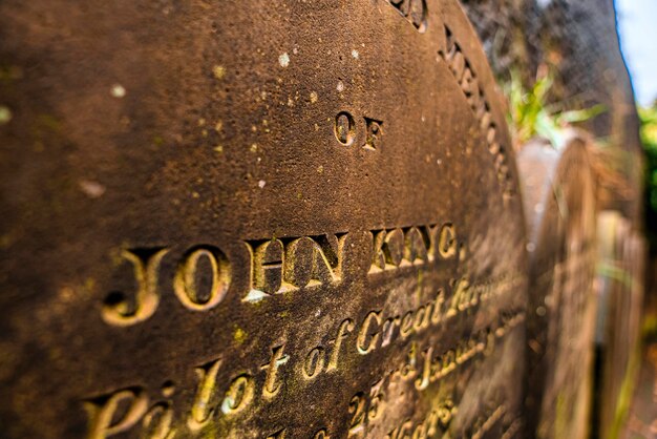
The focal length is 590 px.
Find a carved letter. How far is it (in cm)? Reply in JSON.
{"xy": [143, 289], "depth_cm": 39.0}
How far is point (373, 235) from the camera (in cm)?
57.0
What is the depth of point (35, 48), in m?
0.340
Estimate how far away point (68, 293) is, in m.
0.357
